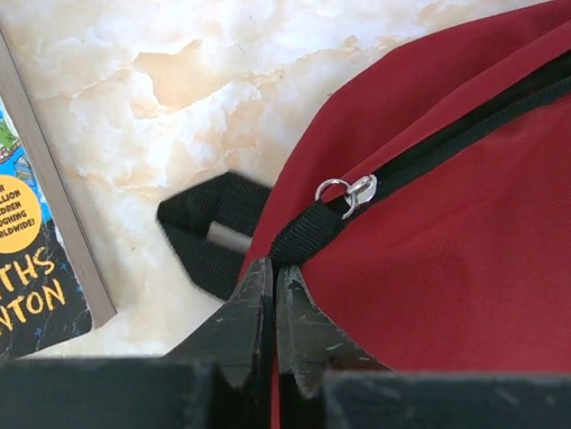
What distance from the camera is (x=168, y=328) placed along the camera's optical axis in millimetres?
227

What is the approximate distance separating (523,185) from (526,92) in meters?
0.04

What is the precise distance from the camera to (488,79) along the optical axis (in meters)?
0.17

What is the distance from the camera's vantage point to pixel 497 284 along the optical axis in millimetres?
204

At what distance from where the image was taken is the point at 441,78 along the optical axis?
0.20m

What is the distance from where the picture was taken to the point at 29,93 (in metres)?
0.22

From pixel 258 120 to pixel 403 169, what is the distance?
0.247ft

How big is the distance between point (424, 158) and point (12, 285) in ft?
0.57

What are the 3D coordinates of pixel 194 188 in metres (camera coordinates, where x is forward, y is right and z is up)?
(0.221, -0.042, 0.012)

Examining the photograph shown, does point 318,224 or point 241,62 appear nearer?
point 318,224

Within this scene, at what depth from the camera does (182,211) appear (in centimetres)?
22.1

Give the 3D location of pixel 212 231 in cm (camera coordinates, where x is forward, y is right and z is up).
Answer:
(22.1, -3.4, -0.8)

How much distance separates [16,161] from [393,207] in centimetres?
15.5

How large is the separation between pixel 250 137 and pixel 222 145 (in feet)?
0.04

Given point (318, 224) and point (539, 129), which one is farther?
point (539, 129)

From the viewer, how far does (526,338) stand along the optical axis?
0.20m

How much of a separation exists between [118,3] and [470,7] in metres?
0.16

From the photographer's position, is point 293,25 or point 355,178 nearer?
point 355,178

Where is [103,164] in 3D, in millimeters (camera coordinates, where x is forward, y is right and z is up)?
(220, -84, 23)

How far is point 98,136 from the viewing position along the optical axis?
21.9 centimetres

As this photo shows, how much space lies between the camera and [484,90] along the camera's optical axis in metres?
0.17
